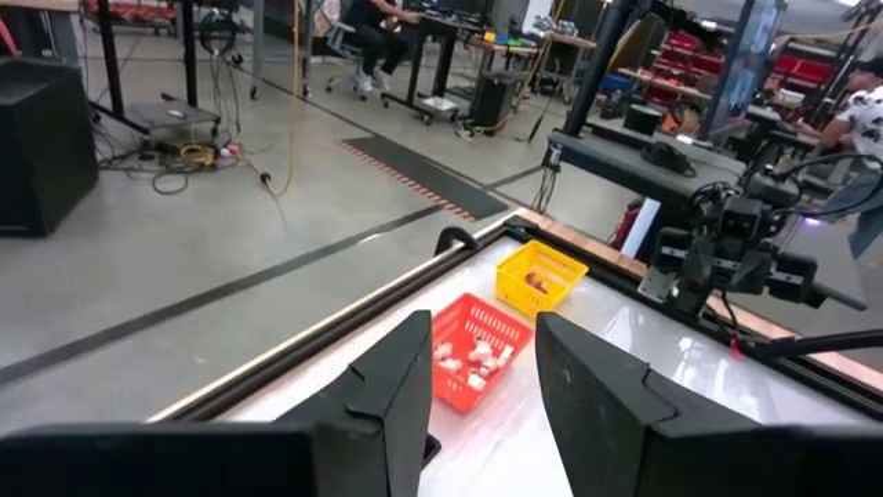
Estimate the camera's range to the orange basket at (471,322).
approx. 63.4 centimetres
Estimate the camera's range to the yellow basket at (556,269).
approx. 80.5 centimetres
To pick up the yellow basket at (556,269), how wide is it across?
approx. 11.6 centimetres
